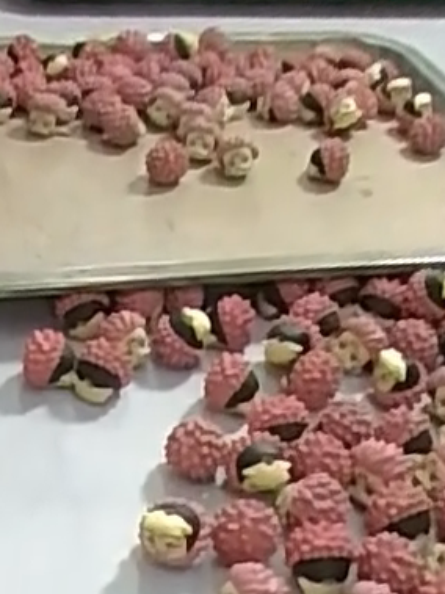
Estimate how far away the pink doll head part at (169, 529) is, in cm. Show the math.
Opposite edges: (137, 532), (210, 532)
True size: about 2.2 cm
Size in pixels = 210 - 137 = 73 px
Focal length: about 1010 px
Distance from the camera = focal length * true size / size in pixels = 1010 * 2.2 / 73 = 30.4 cm
